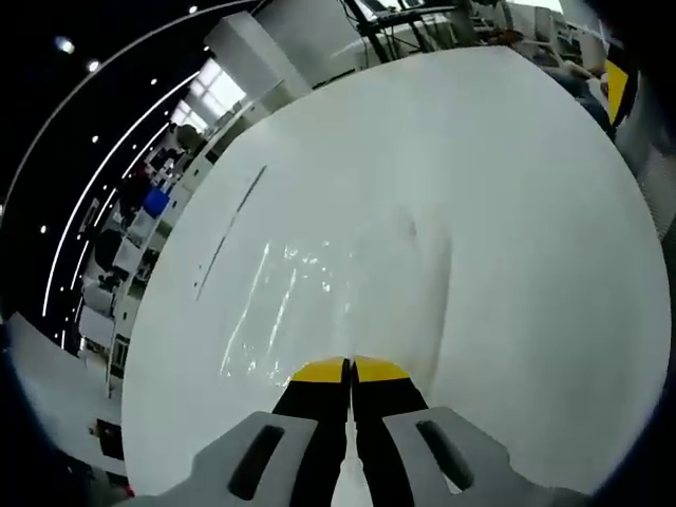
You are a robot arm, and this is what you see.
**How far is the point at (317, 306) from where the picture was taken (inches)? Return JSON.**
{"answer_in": 7.8}

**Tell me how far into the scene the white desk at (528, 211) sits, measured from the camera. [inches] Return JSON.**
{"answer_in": 5.1}

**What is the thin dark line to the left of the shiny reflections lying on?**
It is on the white tabletop.

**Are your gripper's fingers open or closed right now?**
They are closed, with the two fingertips nearly touching.

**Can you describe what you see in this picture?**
I see my gripper over a large white tabletop with shiny reflections and a pale, faint shape on it, in a room with a dark ceiling, strip lights and desks in the background.

